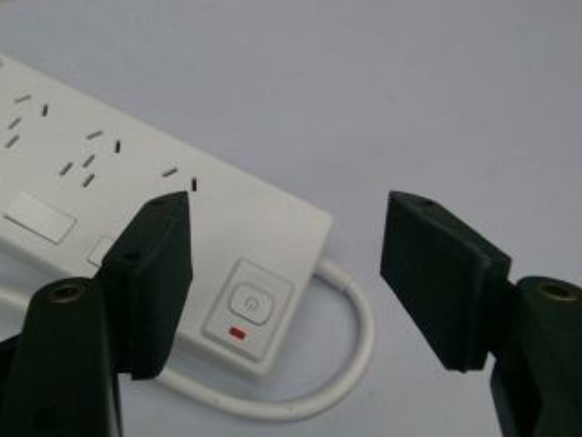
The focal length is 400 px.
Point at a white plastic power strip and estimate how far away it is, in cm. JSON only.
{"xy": [95, 203], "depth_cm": 18.1}
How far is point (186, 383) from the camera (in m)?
0.165
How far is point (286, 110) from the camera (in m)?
0.250
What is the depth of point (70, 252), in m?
0.170
